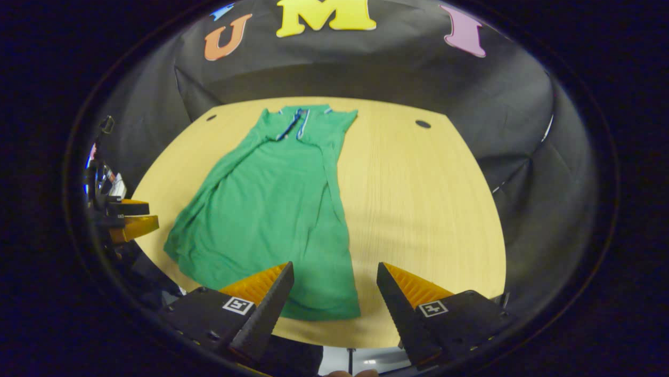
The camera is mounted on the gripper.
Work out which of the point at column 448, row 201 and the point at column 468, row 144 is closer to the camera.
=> point at column 448, row 201
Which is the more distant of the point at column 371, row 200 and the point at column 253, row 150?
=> point at column 253, row 150
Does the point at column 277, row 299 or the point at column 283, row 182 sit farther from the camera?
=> point at column 283, row 182
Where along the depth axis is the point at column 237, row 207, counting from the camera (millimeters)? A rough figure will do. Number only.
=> 266
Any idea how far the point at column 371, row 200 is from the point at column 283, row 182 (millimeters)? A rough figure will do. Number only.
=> 162
